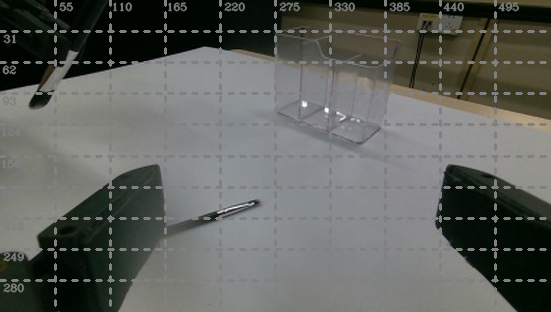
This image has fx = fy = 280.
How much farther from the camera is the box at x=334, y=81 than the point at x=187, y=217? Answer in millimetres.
71 millimeters

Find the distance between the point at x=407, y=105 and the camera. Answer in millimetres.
392 millimeters

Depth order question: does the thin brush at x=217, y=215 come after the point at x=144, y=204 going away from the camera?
Yes

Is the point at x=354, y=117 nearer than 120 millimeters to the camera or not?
No

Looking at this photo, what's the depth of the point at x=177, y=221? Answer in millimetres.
216 millimeters

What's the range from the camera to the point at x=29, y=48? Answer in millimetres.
206 millimeters

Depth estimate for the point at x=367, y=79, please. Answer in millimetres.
268 millimeters

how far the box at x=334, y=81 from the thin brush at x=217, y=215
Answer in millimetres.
177 millimeters

